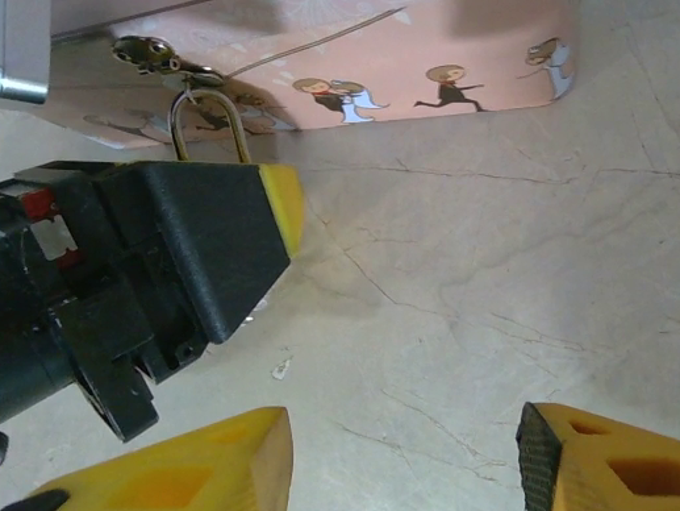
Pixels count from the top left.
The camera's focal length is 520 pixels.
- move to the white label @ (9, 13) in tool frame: left by 0.096 m; up by 0.066 m; forward by 0.068 m
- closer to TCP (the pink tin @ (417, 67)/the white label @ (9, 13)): the pink tin
